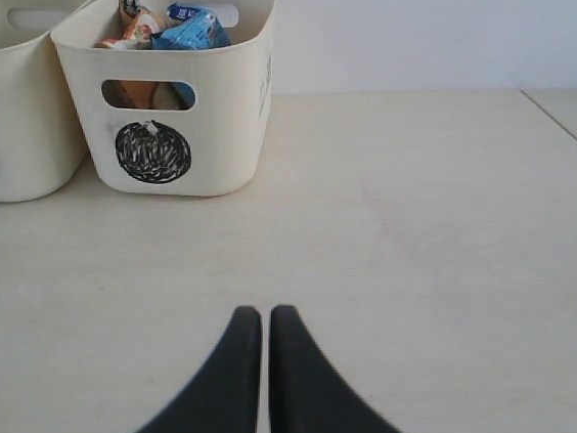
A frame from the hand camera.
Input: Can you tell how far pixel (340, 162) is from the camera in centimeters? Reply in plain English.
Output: About 53.0 centimetres from the camera.
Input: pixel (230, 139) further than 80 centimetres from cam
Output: no
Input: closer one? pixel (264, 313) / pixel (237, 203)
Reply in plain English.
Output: Pixel (264, 313) is closest.
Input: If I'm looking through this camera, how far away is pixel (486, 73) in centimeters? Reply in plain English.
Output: Its depth is about 66.8 centimetres.
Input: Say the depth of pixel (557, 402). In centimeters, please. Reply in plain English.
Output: I'd estimate 30.5 centimetres.
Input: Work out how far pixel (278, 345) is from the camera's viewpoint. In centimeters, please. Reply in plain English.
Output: About 9.7 centimetres.
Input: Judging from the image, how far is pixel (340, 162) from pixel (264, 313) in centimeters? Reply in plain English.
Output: Roughly 43.1 centimetres in a straight line.
